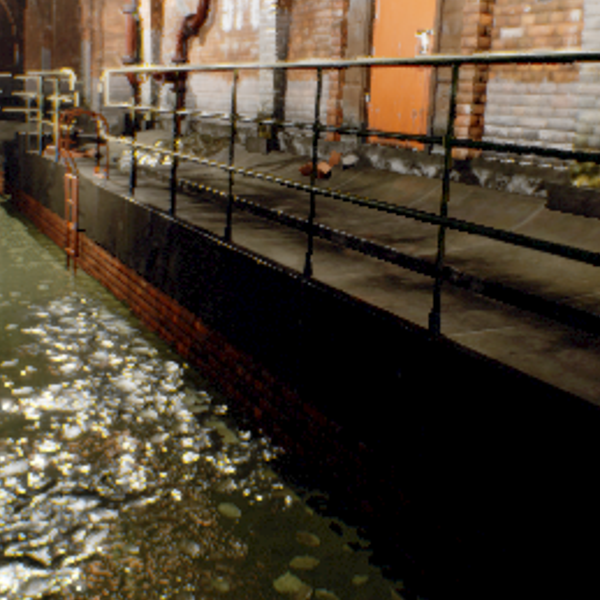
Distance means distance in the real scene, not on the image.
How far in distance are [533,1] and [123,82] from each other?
44.4 feet

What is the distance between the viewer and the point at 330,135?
26.9 ft

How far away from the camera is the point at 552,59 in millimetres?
2745

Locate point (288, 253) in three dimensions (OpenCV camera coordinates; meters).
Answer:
(-0.06, -0.37, 5.31)

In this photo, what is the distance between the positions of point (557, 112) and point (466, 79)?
95cm

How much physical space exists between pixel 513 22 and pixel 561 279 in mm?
2665

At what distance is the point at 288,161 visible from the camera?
8.79 metres

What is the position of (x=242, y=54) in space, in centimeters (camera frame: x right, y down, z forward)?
(-80, -360, 1043)

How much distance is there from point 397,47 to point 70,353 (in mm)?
6317

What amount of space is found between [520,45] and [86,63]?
46.3 feet

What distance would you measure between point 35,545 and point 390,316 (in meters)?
7.88

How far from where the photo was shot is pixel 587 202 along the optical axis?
502cm

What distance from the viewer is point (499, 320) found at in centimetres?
385

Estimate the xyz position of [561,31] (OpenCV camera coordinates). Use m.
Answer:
(2.04, -2.10, 5.38)

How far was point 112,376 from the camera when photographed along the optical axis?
883 centimetres

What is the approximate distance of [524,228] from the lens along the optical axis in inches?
207

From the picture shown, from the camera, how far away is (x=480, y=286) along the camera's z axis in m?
4.38

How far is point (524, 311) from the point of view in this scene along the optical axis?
406 centimetres
